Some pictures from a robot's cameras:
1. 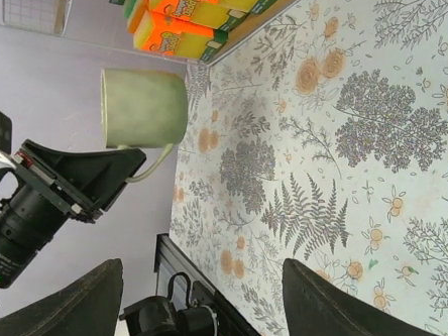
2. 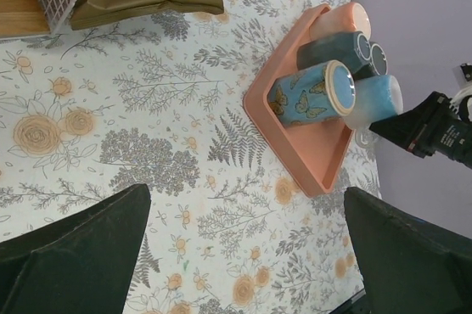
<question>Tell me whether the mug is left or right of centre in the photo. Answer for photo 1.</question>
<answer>Left</answer>
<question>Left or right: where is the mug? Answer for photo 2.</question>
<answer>Right</answer>
